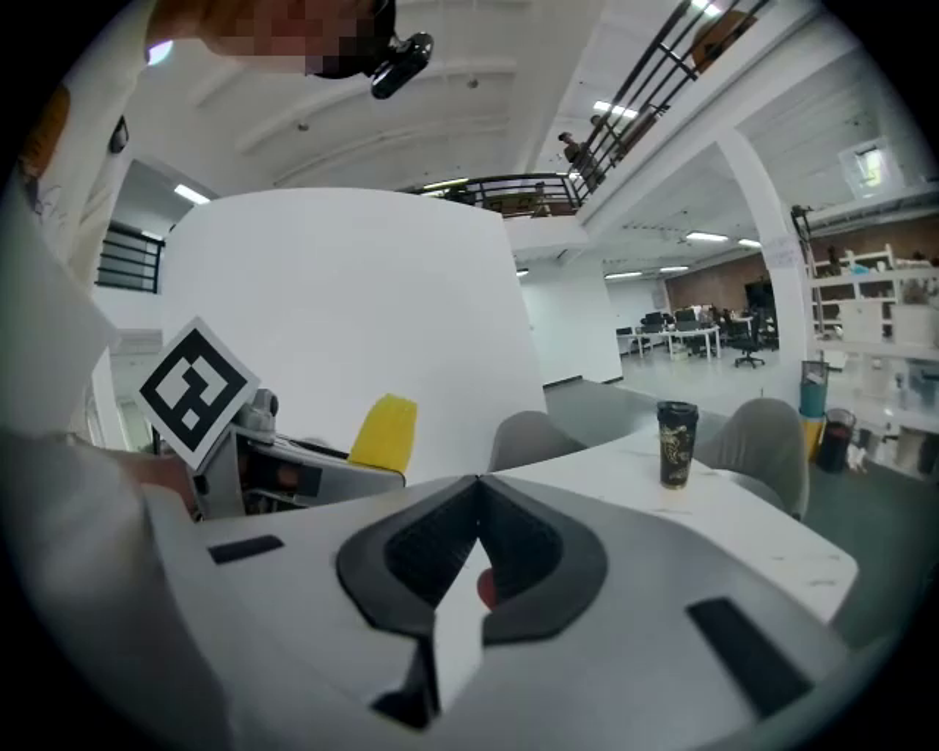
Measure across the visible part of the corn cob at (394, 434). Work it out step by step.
Real size ≈ 4.7 cm
Endpoints: (361, 425), (414, 440)
Apparent size = √((414 - 361)² + (440 - 425)²) = 55 px
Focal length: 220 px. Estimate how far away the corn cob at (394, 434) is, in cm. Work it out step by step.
Distance = focal length × real size / apparent size = 220 × 4.7 / 55 = 18.8 cm
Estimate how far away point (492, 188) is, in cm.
303.6
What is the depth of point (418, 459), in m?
1.486
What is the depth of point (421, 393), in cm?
143.7
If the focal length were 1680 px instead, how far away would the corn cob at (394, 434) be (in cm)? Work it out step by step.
Distance = focal length × real size / apparent size = 1680 × 4.7 / 55 = 143.6 cm
